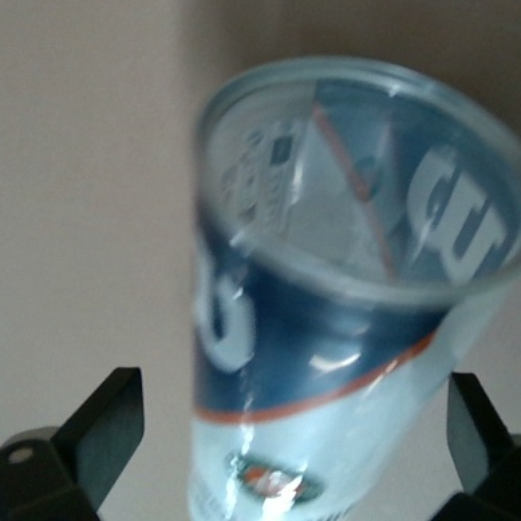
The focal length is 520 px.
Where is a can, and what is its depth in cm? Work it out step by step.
Pixel: (373, 212)
Opposite edges: (367, 491), (375, 61)
Apparent span = sqrt((375 - 367)**2 + (491 - 61)**2) = 430 px
Actual span ~ 13.3 cm
Depth = focal length * actual span / apparent span = 520 * 13.3 / 430 = 16.1 cm
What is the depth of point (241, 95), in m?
0.140
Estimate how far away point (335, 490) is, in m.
0.151
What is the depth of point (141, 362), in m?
0.286
